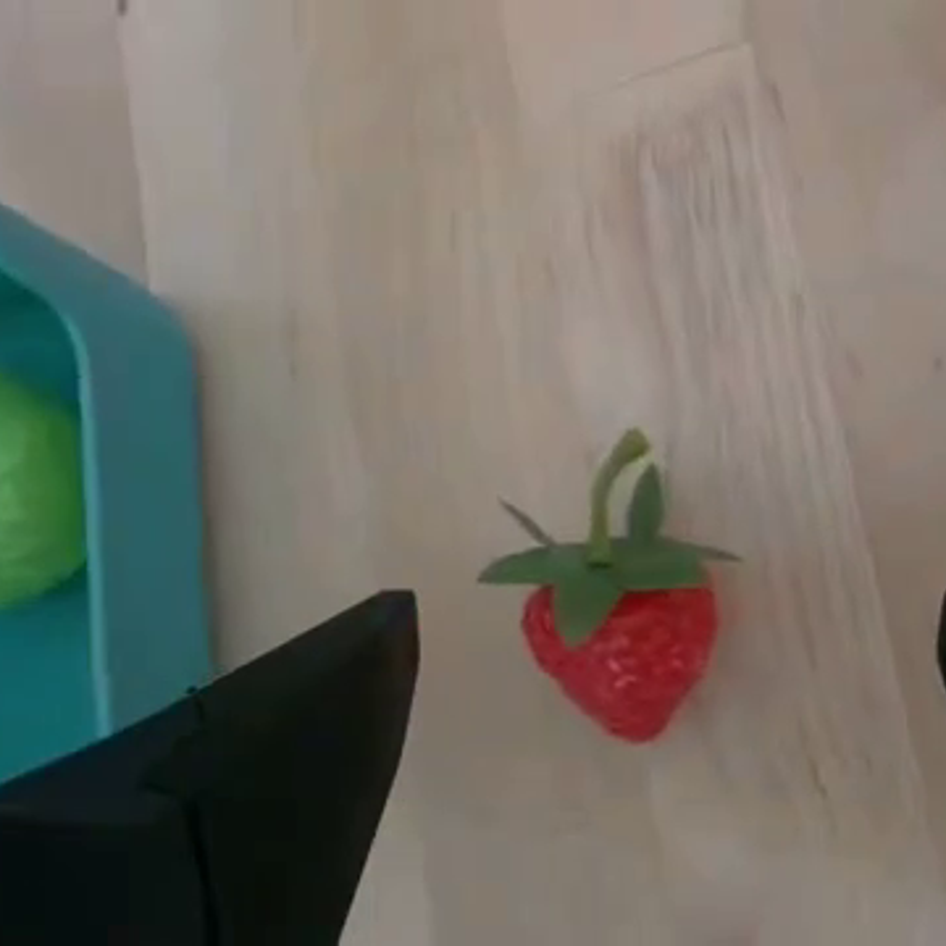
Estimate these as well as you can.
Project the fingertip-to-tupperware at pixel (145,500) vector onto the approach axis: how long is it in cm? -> 5.0
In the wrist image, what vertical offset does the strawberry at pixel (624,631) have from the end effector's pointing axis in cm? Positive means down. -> 1.3
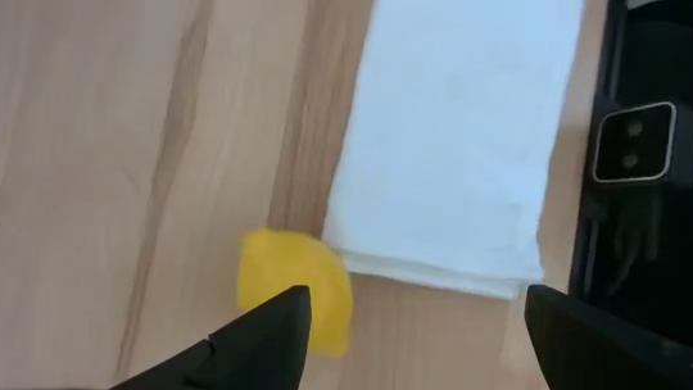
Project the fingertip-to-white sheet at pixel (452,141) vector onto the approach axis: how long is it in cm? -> 12.2
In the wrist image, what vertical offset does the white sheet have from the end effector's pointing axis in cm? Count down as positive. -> -2.7
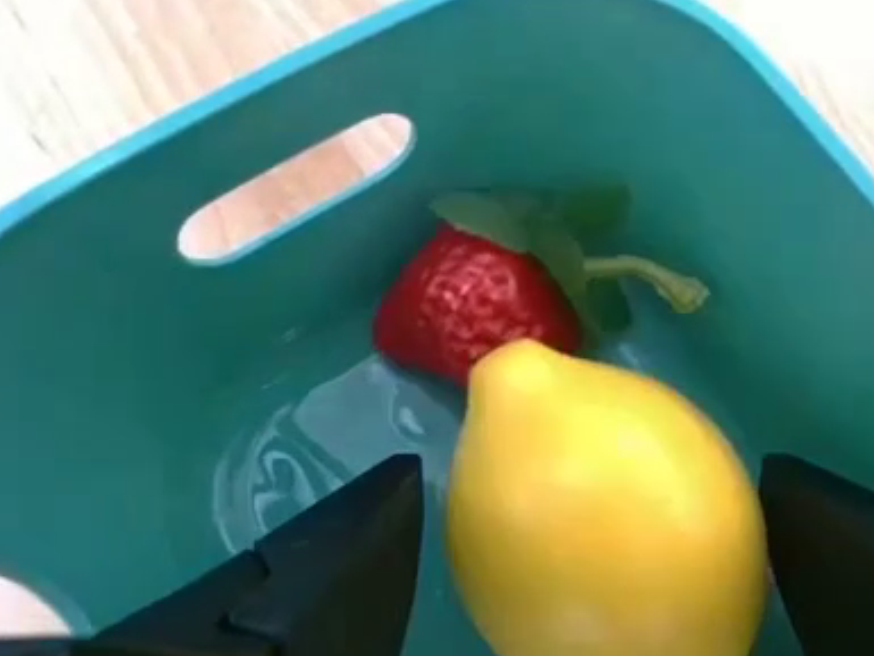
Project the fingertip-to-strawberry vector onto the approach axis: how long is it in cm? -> 1.9
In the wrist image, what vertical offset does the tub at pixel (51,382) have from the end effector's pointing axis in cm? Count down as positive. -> -2.3
